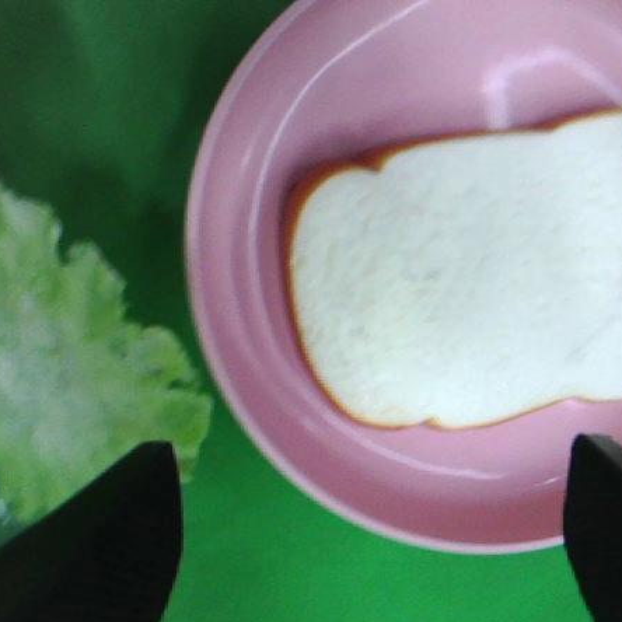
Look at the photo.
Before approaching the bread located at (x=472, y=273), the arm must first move 3cm right and 0cm up.
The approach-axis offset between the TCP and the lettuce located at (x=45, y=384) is 6cm.
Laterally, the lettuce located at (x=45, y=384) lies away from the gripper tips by 8cm left.
